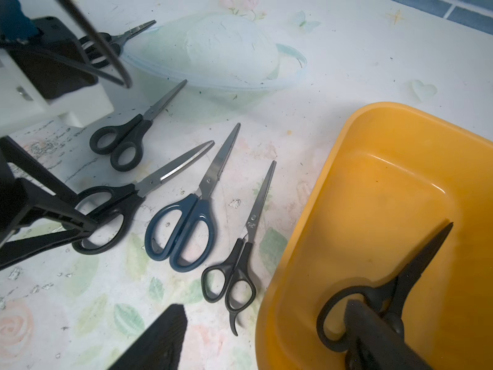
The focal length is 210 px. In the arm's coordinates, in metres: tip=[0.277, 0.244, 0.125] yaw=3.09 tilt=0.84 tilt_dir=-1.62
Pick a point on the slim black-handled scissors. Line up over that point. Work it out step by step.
Slim black-handled scissors: pixel (233, 267)
Going straight down, the gripper lands at: (259, 293)
Error right in the picture ≈ -0.026 m
Error up in the picture ≈ 0.022 m
Picture right, in the arm's axes = (cos(yaw), sin(yaw)) = (cos(3.09), sin(3.09)) = (-0.999, 0.052)
Picture up, in the arm's axes = (-sin(yaw), cos(yaw)) = (-0.052, -0.999)
Move = error right × picture right + error up × picture up = -0.026 × (-0.999, 0.052) + 0.022 × (-0.052, -0.999) = (0.025, -0.023) m
Goal = tip + move = (0.277, 0.244) + (0.025, -0.023) = (0.302, 0.221) m
Distance to move = √(0.025² + (-0.023)²) = 0.034 m
Lined up before the move (within 0.02 m)? 0.034 ≥ 0.02, so no
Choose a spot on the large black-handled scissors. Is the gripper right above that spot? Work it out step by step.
Large black-handled scissors: pixel (393, 292)
Going straight down, the gripper lands at: (259, 293)
Error right in the picture ≈ 0.125 m
Error up in the picture ≈ 0.003 m
Picture right, in the arm's axes = (cos(yaw), sin(yaw)) = (cos(3.09), sin(3.09)) = (-0.999, 0.052)
Picture up, in the arm's axes = (-sin(yaw), cos(yaw)) = (-0.052, -0.999)
Move = error right × picture right + error up × picture up = 0.125 × (-0.999, 0.052) + 0.003 × (-0.052, -0.999) = (-0.125, 0.004) m
Goal = tip + move = (0.277, 0.244) + (-0.125, 0.004) = (0.152, 0.248) m
Distance to move = √((-0.125)² + 0.004²) = 0.125 m
Lined up (within 0.02 m)? 0.125 ≥ 0.02, so no
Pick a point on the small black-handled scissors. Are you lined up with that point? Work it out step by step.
Small black-handled scissors: pixel (128, 133)
Going straight down, the gripper lands at: (259, 293)
Error right in the picture ≈ -0.160 m
Error up in the picture ≈ 0.164 m
Picture right, in the arm's axes = (cos(yaw), sin(yaw)) = (cos(3.09), sin(3.09)) = (-0.999, 0.052)
Picture up, in the arm's axes = (-sin(yaw), cos(yaw)) = (-0.052, -0.999)
Move = error right × picture right + error up × picture up = -0.160 × (-0.999, 0.052) + 0.164 × (-0.052, -0.999) = (0.151, -0.172) m
Goal = tip + move = (0.277, 0.244) + (0.151, -0.172) = (0.428, 0.072) m
Distance to move = √(0.151² + (-0.172)²) = 0.229 m
Lined up (within 0.02 m)? 0.229 ≥ 0.02, so no
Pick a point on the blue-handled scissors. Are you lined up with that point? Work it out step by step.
Blue-handled scissors: pixel (194, 204)
Going straight down, the gripper lands at: (259, 293)
Error right in the picture ≈ -0.070 m
Error up in the picture ≈ 0.080 m
Picture right, in the arm's axes = (cos(yaw), sin(yaw)) = (cos(3.09), sin(3.09)) = (-0.999, 0.052)
Picture up, in the arm's axes = (-sin(yaw), cos(yaw)) = (-0.052, -0.999)
Move = error right × picture right + error up × picture up = -0.070 × (-0.999, 0.052) + 0.080 × (-0.052, -0.999) = (0.066, -0.084) m
Goal = tip + move = (0.277, 0.244) + (0.066, -0.084) = (0.343, 0.160) m
Distance to move = √(0.066² + (-0.084)²) = 0.107 m
Lined up (within 0.02 m)? 0.107 ≥ 0.02, so no
